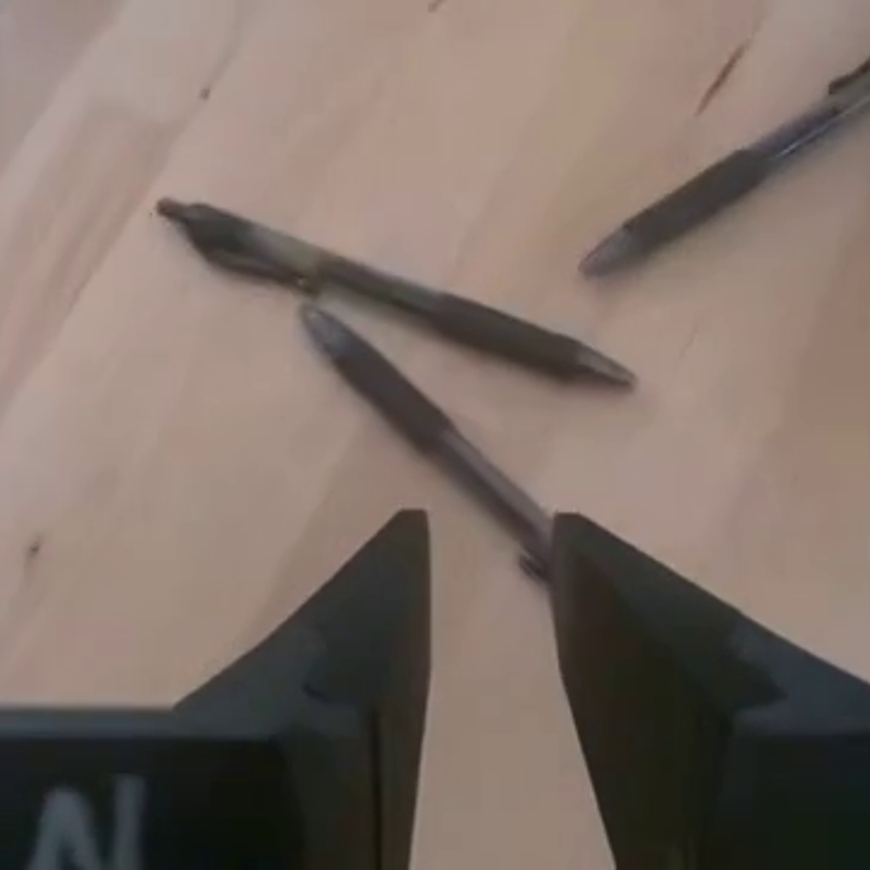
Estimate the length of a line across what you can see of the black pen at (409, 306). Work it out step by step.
Actual size ≈ 14.0 cm
Opposite edges: (164, 217), (625, 386)
Apparent size = √((625 − 164)² + (386 − 217)²) = 491 px
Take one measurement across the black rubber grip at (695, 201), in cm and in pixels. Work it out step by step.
Actual size ≈ 4.1 cm
Opposite edges: (641, 238), (764, 157)
Apparent size = √((764 − 641)² + (238 − 157)²) = 147 px
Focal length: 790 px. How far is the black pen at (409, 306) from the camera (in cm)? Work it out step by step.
Depth = focal length × actual size / apparent size = 790 × 14.0 / 491 = 22.5 cm
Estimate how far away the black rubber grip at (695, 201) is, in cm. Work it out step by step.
Depth = focal length × actual size / apparent size = 790 × 4.1 / 147 = 22.0 cm
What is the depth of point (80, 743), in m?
0.035
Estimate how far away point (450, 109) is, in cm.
23.2
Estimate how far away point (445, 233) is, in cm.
22.2
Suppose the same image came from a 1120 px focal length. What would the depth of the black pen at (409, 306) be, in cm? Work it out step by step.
Depth = focal length × actual size / apparent size = 1120 × 14.0 / 491 = 31.9 cm
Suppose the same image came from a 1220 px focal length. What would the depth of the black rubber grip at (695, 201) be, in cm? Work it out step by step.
Depth = focal length × actual size / apparent size = 1220 × 4.1 / 147 = 34.0 cm
